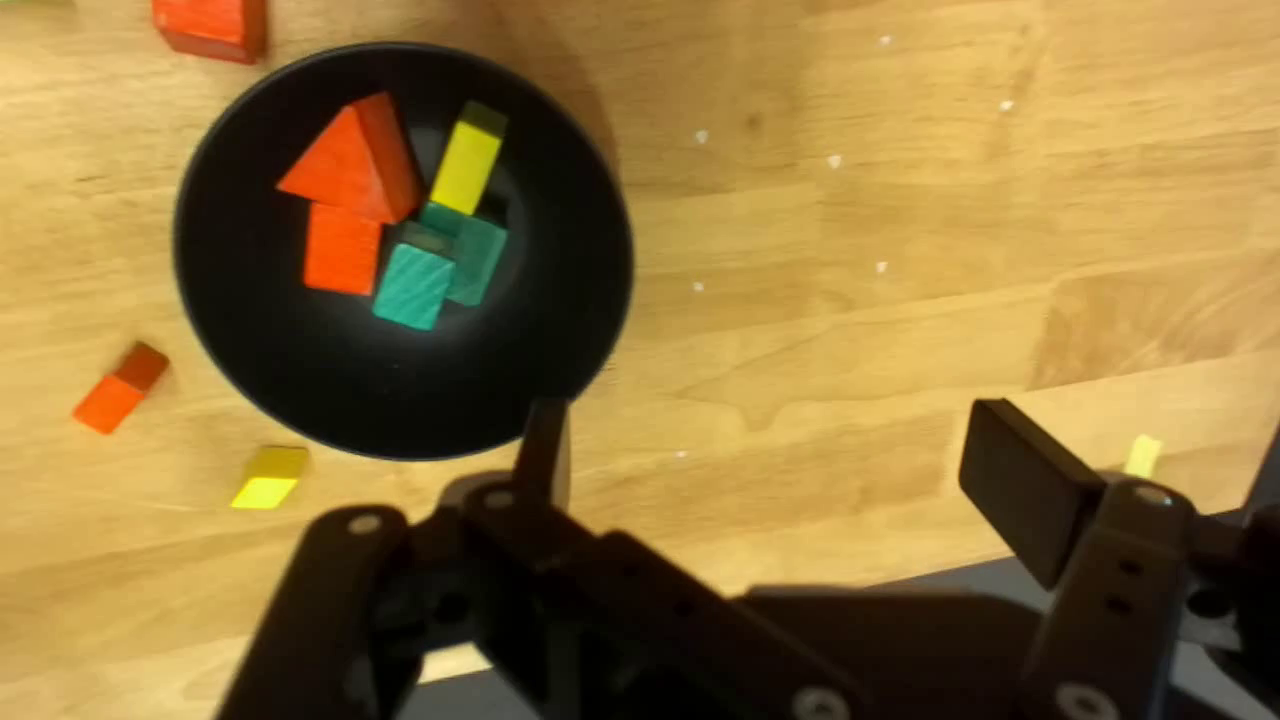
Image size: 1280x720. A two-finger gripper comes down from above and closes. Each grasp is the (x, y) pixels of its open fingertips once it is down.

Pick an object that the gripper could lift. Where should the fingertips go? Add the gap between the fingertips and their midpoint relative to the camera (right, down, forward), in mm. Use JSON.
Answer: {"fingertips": [[86, 351], [172, 400]], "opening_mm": 39, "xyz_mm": [-235, 6, 336]}

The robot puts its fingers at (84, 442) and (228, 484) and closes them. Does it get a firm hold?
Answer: No

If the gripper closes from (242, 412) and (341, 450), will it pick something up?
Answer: No

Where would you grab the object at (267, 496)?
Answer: [[231, 450], [312, 483]]

